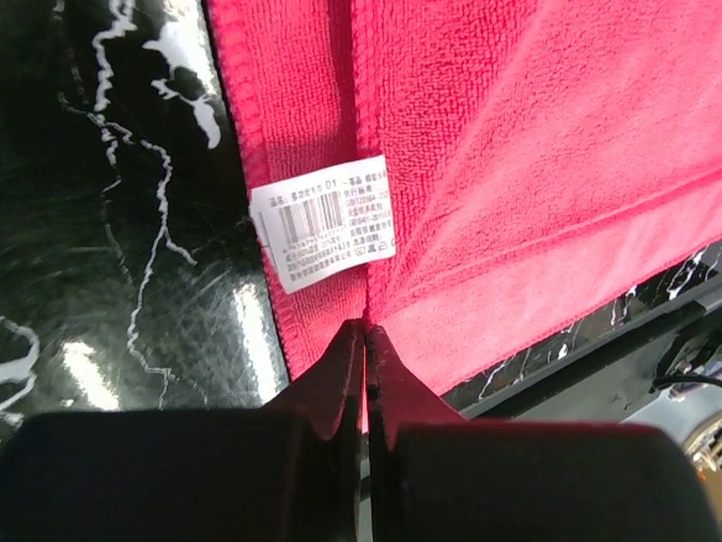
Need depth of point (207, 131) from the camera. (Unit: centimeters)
10.8
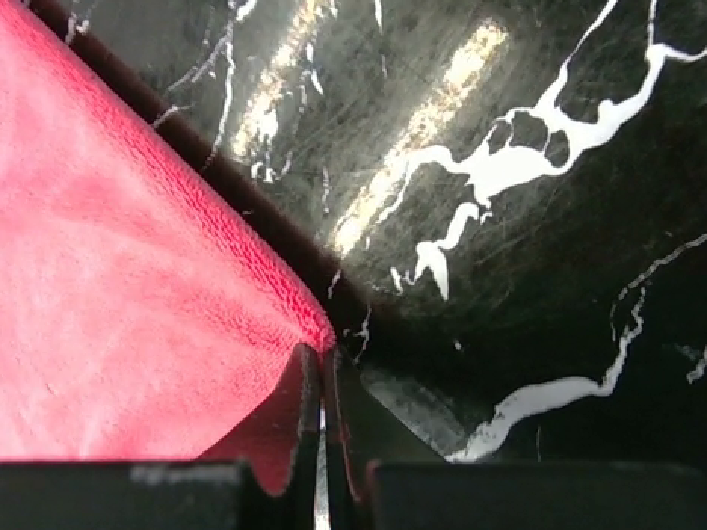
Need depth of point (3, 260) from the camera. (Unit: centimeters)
24.7
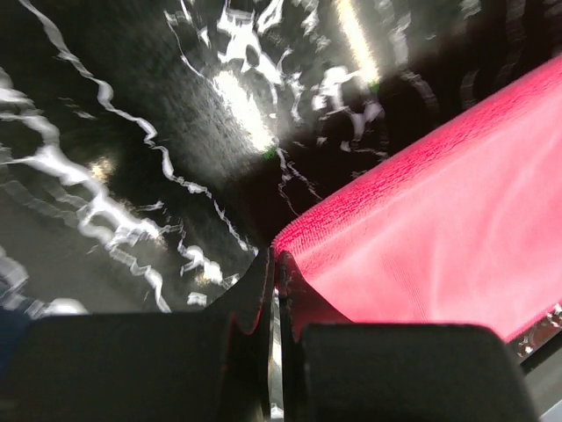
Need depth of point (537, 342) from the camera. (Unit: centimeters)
38.6
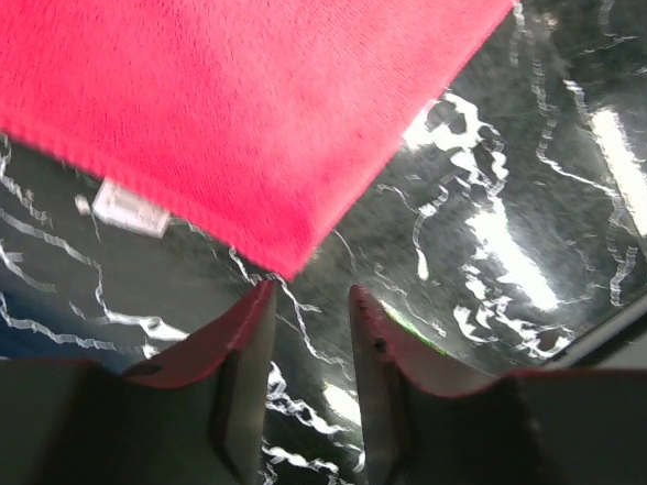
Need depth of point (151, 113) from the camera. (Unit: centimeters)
13.8
